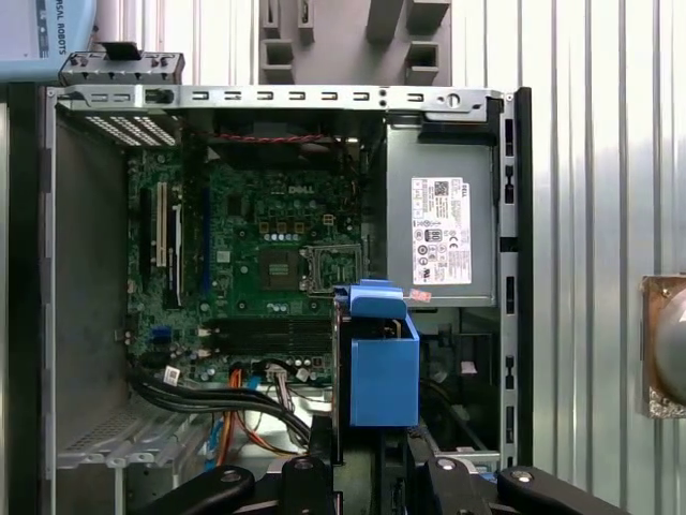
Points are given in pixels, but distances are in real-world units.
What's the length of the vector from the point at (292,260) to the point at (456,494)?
0.361 meters.
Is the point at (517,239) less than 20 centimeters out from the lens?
No.
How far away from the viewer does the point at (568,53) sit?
0.471 meters.
